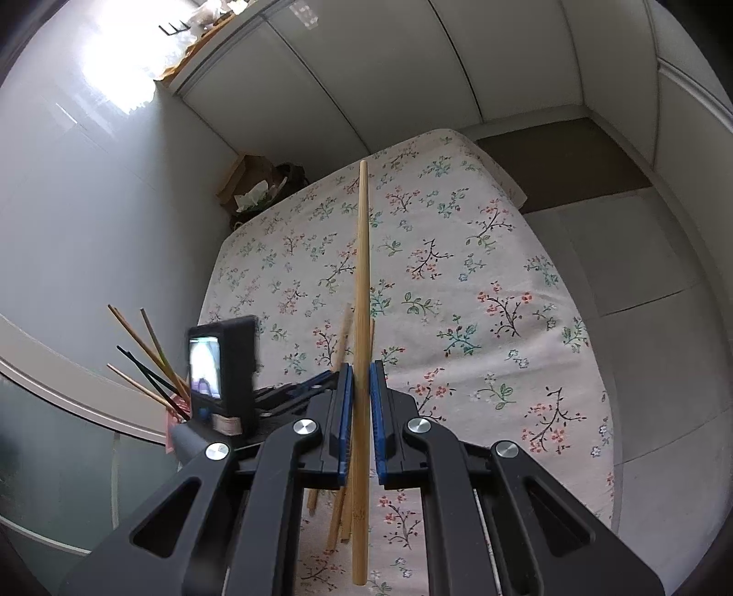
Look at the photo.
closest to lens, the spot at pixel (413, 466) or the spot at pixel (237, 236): the spot at pixel (413, 466)
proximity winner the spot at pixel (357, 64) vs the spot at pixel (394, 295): the spot at pixel (394, 295)
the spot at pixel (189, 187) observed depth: 661 mm
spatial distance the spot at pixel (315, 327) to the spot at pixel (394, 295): 110 mm
